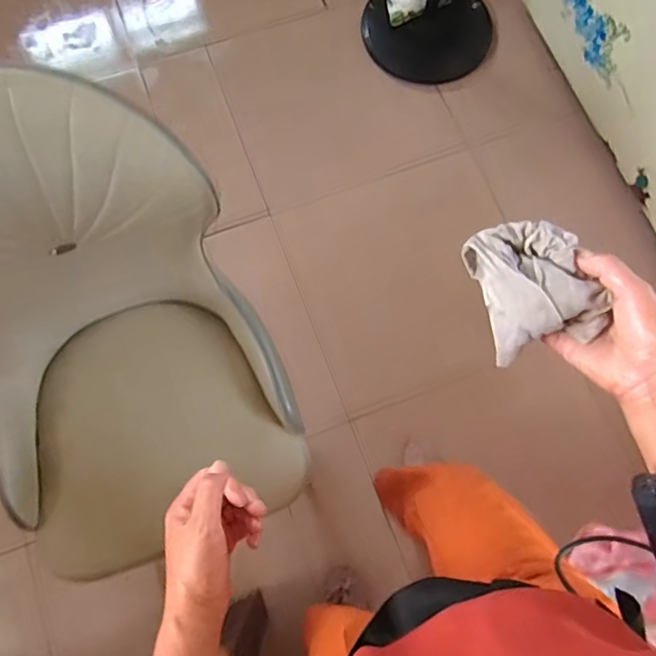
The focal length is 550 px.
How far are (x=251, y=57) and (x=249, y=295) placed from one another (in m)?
0.862

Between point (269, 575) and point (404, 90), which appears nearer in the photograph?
point (269, 575)

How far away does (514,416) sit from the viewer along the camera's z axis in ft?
5.538

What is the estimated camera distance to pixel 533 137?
1.627 meters

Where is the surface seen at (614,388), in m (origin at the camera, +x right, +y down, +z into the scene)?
(0.218, 0.046, 0.419)

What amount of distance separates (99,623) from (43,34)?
67.76 inches

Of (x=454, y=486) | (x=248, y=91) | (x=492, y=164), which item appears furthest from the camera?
(x=248, y=91)

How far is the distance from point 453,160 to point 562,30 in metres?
0.462

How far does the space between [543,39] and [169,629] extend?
1.860 m

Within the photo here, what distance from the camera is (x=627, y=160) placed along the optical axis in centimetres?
151.7

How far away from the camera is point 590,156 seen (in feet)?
5.210

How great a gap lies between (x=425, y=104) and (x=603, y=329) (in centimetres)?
140.9

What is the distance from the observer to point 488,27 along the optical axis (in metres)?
1.734

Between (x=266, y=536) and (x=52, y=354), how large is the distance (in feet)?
2.227

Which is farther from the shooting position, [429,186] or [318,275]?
[318,275]

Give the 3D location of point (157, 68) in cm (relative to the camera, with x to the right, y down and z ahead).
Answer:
(-52.5, -79.9, 169.5)

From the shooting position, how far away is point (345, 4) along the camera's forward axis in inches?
67.05

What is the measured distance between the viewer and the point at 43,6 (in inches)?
70.43

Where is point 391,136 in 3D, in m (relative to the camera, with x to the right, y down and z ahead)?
(0.202, -0.609, 1.754)

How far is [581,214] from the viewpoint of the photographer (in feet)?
5.175

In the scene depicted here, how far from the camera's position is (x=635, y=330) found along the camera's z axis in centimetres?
41.0

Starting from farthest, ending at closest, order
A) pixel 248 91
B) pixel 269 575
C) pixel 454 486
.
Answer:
pixel 248 91
pixel 269 575
pixel 454 486

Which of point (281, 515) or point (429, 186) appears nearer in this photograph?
point (281, 515)
